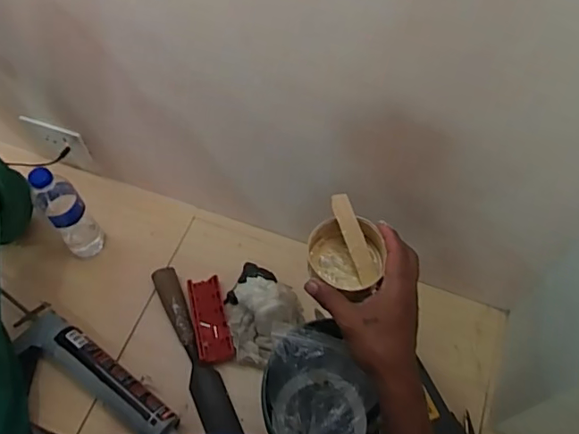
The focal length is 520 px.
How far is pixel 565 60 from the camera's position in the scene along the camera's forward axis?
0.447 meters

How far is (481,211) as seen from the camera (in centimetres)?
67.6

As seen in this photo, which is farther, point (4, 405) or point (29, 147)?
point (29, 147)

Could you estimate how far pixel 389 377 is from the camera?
19.13 inches

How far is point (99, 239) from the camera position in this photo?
2.927ft

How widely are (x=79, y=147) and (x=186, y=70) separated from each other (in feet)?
1.154

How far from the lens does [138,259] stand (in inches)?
35.66

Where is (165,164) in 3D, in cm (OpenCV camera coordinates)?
(-20.5, -8.7, 86.8)

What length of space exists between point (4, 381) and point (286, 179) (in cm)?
46.3

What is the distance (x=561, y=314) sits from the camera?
69.2 centimetres

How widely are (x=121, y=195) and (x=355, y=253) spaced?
552mm

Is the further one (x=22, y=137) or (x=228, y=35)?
(x=22, y=137)

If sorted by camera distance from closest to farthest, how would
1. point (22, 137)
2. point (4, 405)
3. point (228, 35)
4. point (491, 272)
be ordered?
point (228, 35) → point (4, 405) → point (491, 272) → point (22, 137)

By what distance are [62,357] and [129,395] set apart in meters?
0.117

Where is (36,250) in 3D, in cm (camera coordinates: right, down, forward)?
(-43.1, 5.7, 89.2)

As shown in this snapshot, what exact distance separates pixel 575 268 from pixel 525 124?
23.2 centimetres

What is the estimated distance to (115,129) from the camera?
0.834 meters

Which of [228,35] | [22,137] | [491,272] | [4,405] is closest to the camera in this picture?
[228,35]

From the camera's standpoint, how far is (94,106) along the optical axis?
0.804 m

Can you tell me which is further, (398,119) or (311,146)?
(311,146)

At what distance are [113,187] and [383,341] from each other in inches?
25.72

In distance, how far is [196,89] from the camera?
2.253 feet

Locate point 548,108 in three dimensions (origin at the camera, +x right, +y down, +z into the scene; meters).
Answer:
(0.246, -0.103, 0.499)
